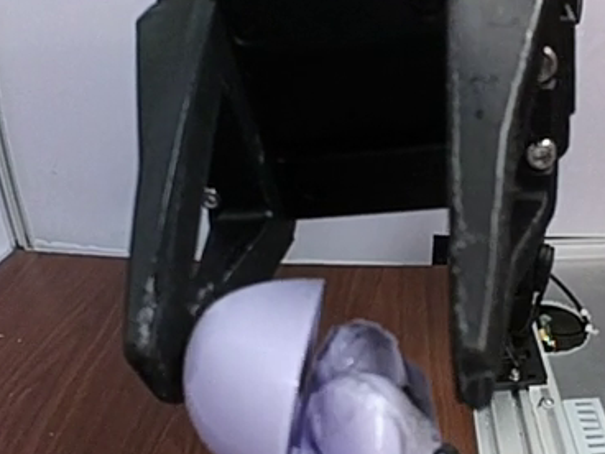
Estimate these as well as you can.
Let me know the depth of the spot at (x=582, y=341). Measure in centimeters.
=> 55.4
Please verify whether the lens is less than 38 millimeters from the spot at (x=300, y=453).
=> No
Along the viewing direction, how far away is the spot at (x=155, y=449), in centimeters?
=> 48.2
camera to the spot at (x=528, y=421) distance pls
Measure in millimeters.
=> 466
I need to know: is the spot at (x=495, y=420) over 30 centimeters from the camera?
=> Yes
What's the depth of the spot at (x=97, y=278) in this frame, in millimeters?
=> 765
